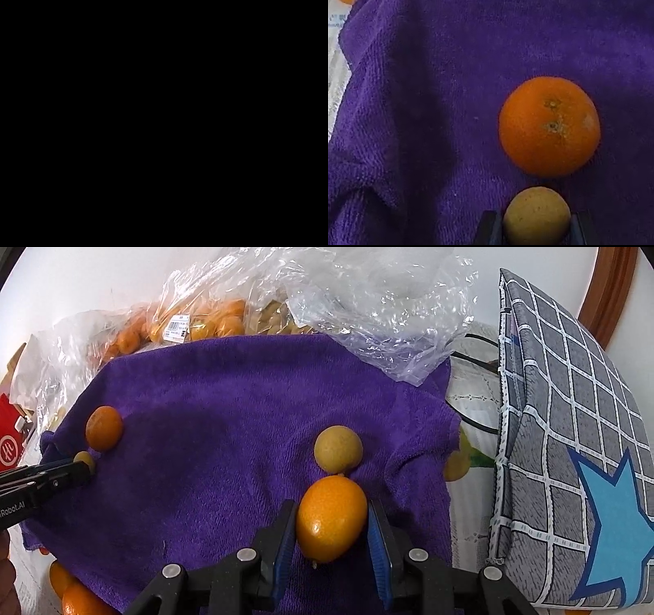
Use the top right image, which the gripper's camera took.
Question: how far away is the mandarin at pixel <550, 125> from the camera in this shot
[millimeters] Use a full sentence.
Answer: From the viewpoint of this photo, the mandarin at pixel <550, 125> is 128 mm away.

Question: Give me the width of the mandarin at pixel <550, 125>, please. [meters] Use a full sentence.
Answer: From the image, the width of the mandarin at pixel <550, 125> is estimated at 0.040 m.

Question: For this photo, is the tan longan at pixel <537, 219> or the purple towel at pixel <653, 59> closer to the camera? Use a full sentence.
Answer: For the tan longan at pixel <537, 219> versus the purple towel at pixel <653, 59>, closer to the camera is the tan longan.

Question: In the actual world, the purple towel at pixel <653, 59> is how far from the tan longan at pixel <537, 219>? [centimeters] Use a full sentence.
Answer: The distance of the purple towel at pixel <653, 59> from the tan longan at pixel <537, 219> is about 13.5 cm.

